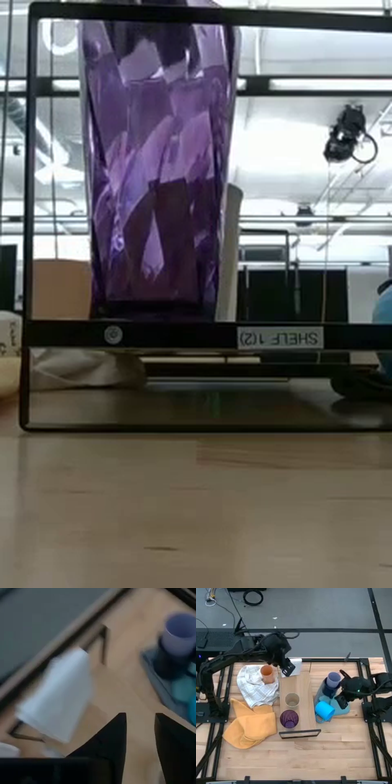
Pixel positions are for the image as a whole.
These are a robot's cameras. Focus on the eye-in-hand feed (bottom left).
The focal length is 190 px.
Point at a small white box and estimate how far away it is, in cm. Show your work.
Location: (55, 698)
Opposite edges: (39, 731), (83, 649)
Span in pixels = √((83 - 39)² + (731 - 649)²) = 93 px
True span ≈ 12.7 cm
Depth = focal length × true span / span in pixels = 190 × 12.7 / 93 = 25.9 cm
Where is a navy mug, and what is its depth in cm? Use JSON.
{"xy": [172, 665], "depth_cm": 41.8}
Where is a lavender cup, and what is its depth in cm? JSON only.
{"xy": [182, 631], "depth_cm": 39.9}
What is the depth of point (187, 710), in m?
0.455
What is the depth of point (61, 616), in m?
1.480
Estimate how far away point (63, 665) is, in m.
0.258
